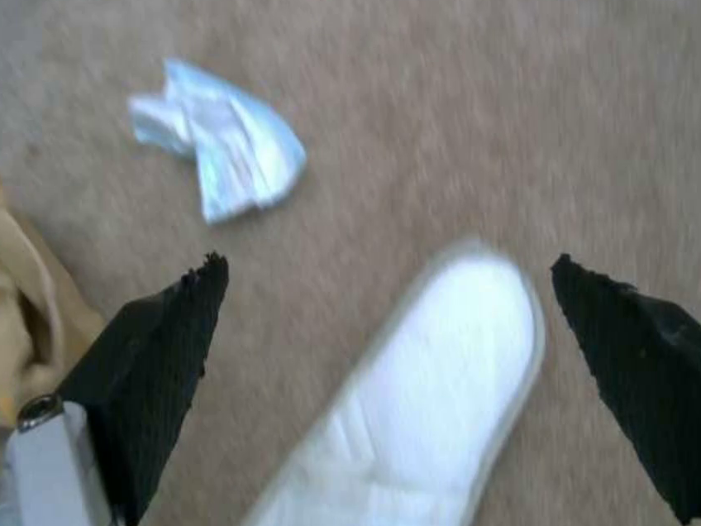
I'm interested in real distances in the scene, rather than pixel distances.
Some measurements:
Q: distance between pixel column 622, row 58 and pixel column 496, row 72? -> roughly 0.110 m
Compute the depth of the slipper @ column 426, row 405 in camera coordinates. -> roughly 0.220 m
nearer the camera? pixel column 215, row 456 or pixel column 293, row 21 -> pixel column 215, row 456
